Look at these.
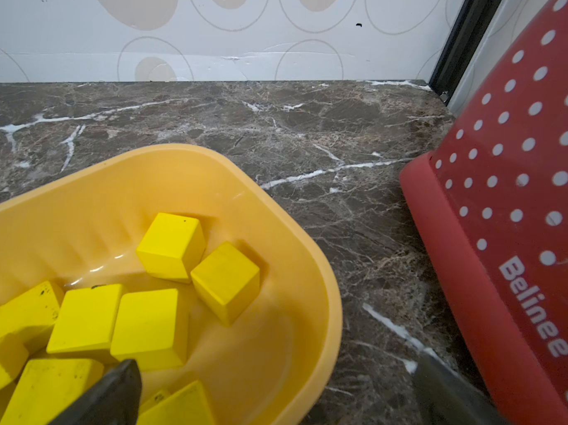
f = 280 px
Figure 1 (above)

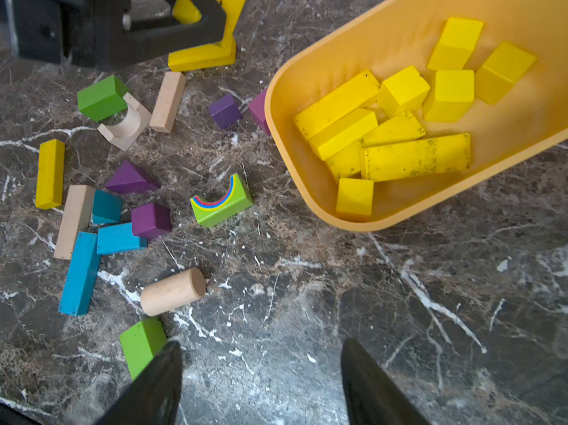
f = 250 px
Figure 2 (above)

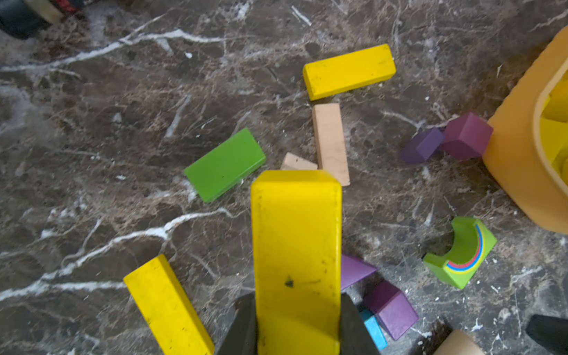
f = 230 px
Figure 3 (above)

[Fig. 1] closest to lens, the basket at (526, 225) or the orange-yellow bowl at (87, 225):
The basket.
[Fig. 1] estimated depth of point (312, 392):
9.8 cm.
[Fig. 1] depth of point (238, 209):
17.4 cm.
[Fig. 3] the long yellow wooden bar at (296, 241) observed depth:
7.3 cm.
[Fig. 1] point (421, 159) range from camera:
22.9 cm.
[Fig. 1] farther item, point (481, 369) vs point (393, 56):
Point (393, 56).
